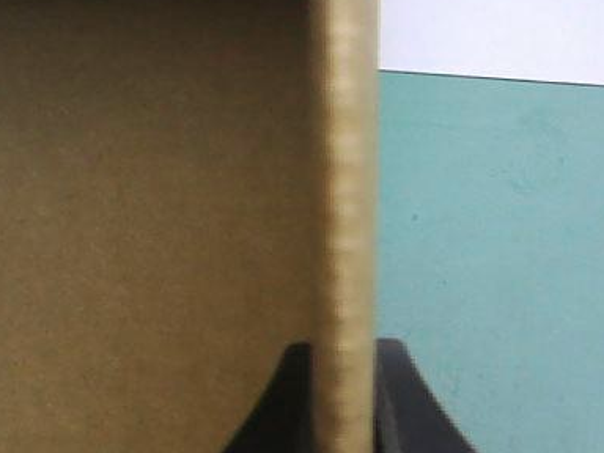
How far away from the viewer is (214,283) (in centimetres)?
17.7

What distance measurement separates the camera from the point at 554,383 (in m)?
0.497

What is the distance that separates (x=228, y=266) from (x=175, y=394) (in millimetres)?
31

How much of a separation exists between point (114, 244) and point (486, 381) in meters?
0.375

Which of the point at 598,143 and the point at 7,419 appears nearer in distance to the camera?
the point at 7,419

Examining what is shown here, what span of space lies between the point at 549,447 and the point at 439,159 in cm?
22.7

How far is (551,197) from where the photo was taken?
0.568 metres

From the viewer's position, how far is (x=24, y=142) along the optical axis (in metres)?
0.181

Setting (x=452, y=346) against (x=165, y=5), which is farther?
(x=452, y=346)

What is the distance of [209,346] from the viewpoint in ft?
0.581

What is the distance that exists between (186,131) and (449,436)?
10.7 cm

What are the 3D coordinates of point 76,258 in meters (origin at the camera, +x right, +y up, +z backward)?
(-0.051, -0.007, -0.180)

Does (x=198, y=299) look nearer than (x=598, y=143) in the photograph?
Yes

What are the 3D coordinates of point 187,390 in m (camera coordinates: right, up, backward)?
(-0.025, -0.037, -0.178)

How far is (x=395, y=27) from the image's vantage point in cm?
69.9

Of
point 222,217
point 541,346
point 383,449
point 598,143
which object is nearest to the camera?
point 383,449

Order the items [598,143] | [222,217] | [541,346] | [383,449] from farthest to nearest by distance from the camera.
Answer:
[598,143] → [541,346] → [222,217] → [383,449]

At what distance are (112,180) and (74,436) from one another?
5.8 cm

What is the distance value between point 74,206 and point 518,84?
514 mm

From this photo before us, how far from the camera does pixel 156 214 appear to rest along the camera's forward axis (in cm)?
17.8

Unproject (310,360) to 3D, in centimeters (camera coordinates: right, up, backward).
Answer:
(0.1, -1.9, -11.1)

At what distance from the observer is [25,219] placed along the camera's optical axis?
0.182 m

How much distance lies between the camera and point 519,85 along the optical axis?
24.68 inches
